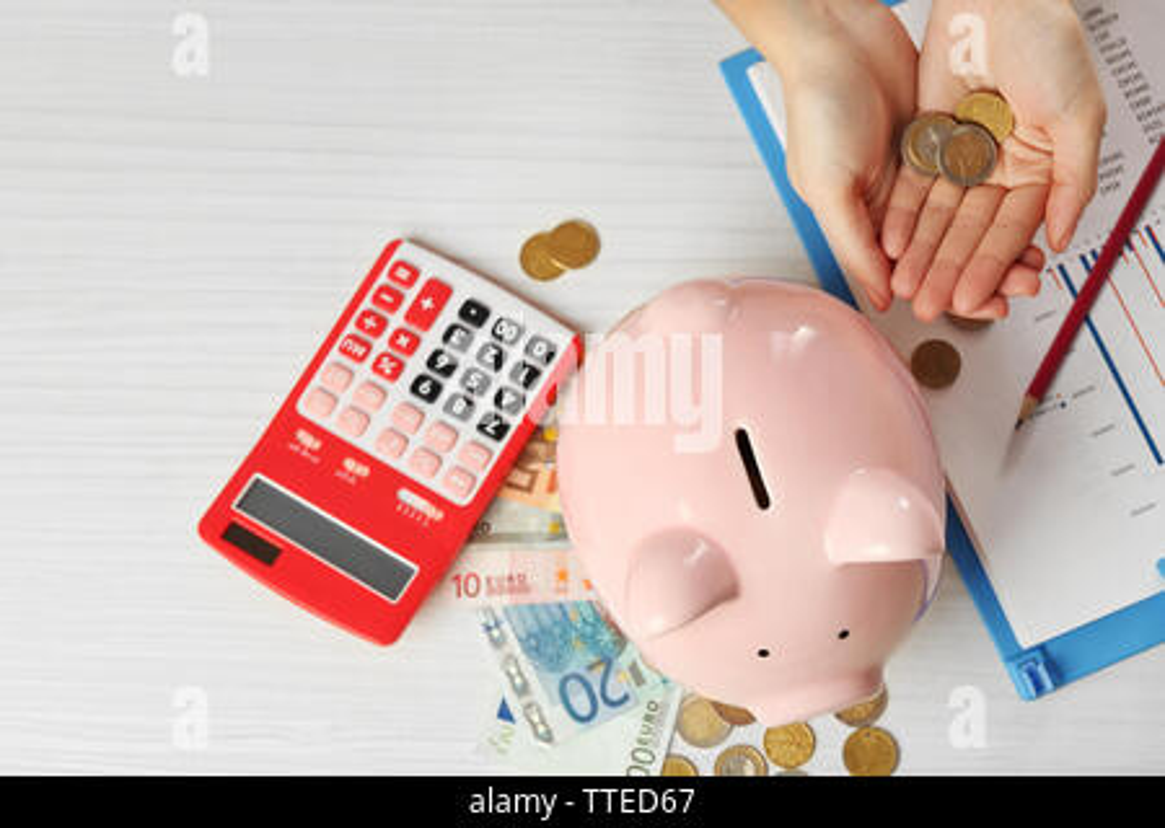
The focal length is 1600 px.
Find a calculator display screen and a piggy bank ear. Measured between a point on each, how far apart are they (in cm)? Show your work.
Calculator display screen: at (327, 539), depth: about 70.5 cm
Piggy bank ear: at (881, 521), depth: about 55.5 cm
Offset across the image: about 21.7 cm
Depth offset = 70.5 - 55.5 = 15.0 cm
Distance = sqrt(offset across the image^2 + depth offset^2) = sqrt(21.7^2 + 15.0^2) = 26.4 cm
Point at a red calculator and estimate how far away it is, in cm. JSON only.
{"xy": [392, 443], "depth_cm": 70.8}
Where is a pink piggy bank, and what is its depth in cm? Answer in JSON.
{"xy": [752, 492], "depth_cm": 57.0}
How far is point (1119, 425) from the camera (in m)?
0.71
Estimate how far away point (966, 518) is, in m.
0.70
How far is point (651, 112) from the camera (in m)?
0.76
